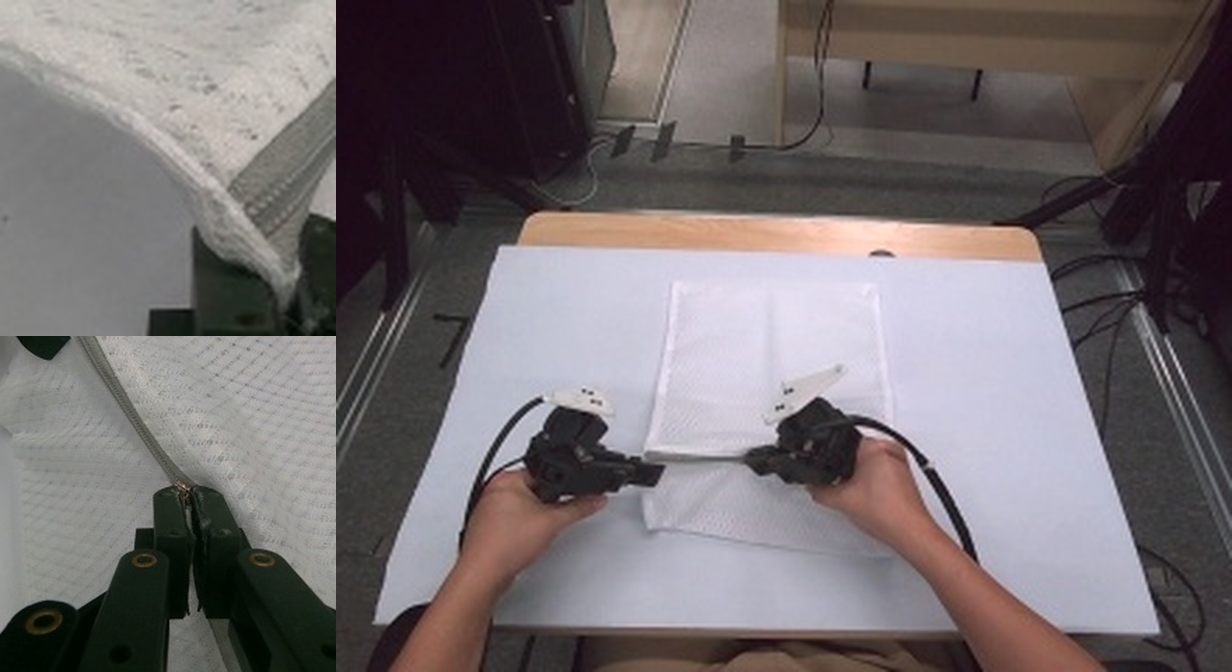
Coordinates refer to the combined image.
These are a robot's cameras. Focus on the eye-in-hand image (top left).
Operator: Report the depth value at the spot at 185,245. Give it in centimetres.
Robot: Approximately 14.5 centimetres.
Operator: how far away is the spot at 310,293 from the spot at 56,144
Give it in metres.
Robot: About 0.075 metres apart.
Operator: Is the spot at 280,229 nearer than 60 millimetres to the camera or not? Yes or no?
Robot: no
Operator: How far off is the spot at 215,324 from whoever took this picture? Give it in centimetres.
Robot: About 8.1 centimetres.
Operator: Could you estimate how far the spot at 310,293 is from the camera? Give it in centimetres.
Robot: Estimated at 8.6 centimetres.
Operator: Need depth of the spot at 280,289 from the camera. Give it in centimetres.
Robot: Roughly 9.1 centimetres.
